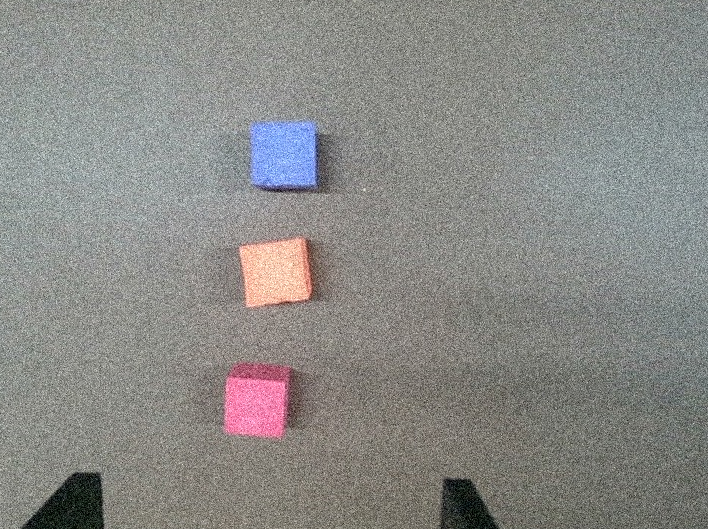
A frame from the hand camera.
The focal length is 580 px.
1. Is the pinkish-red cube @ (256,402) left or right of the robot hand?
left
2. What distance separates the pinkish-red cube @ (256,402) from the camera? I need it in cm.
approximately 57.8 cm
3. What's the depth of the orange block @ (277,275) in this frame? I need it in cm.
approximately 55.8 cm
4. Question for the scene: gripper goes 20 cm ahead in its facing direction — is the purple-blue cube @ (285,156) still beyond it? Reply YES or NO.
YES
